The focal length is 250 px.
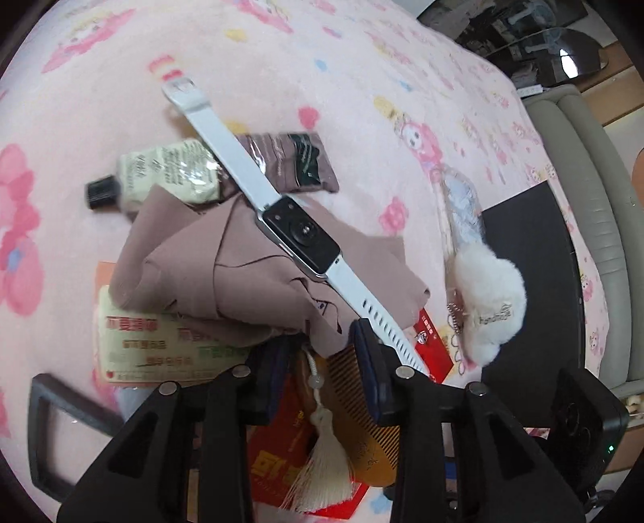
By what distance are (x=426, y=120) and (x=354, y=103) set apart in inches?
4.53

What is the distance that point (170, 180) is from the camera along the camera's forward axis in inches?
3.49

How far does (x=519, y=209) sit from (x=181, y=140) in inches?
11.51

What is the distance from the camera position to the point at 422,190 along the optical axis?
0.190m

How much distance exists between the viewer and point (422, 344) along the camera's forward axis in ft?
0.501

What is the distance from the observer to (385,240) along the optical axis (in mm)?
154

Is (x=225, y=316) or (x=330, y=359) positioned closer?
(x=225, y=316)

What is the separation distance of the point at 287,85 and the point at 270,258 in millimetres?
130

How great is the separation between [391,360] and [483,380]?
0.607 feet

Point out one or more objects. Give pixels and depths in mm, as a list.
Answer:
- mauve cloth (226, 274): 89 mm
- cream tube (169, 173): 89 mm
- black flat box (531, 282): 169 mm
- white-strapped watch (300, 235): 112 mm
- brown sachet (298, 161): 130 mm
- printed card (161, 342): 82 mm

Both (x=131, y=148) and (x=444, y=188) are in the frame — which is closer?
(x=131, y=148)

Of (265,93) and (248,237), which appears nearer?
(248,237)

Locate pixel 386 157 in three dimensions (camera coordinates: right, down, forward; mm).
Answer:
(52, -84, 178)

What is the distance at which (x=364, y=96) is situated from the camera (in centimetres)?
18.6

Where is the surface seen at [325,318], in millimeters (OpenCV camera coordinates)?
(2, 23, 103)

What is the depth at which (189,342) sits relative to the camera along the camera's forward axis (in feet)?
0.287

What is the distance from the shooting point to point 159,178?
8.6 centimetres

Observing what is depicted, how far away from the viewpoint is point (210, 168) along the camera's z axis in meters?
0.100
